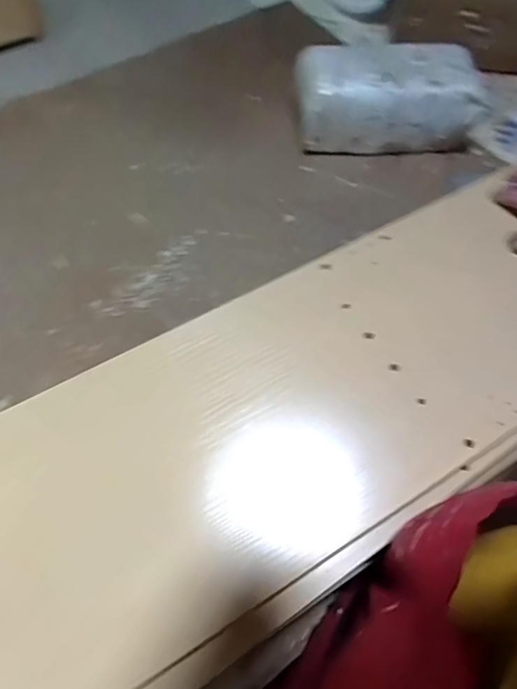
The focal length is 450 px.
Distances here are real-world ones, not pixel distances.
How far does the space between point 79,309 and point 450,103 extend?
0.537m

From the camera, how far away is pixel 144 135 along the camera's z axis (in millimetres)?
685

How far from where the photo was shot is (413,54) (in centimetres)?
58.7

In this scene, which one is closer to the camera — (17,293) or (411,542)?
(411,542)

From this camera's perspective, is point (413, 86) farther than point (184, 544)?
Yes

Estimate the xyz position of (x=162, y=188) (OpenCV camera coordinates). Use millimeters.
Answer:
(-141, -230, 668)

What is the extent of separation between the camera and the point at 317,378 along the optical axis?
1.176 feet

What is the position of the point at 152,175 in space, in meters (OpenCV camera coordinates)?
(-0.158, -0.253, 0.679)

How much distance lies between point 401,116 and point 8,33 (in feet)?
2.146

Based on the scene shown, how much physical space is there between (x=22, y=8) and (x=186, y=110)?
0.353 m

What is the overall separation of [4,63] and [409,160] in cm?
71.2

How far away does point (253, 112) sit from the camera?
0.661 metres

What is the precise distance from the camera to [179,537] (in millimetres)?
329

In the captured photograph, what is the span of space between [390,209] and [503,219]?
268mm

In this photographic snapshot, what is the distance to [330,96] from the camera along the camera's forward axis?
592 millimetres

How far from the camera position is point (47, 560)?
303 mm

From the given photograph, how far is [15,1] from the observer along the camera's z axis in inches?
28.92

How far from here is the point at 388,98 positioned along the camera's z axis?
594 millimetres

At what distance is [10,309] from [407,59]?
0.594m

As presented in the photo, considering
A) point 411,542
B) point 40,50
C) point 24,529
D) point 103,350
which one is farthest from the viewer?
point 40,50

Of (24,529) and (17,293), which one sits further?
(17,293)

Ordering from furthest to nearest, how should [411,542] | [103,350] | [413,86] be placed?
[413,86] > [103,350] > [411,542]

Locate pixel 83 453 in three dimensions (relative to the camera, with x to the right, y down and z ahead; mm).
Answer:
(-126, 78, 325)
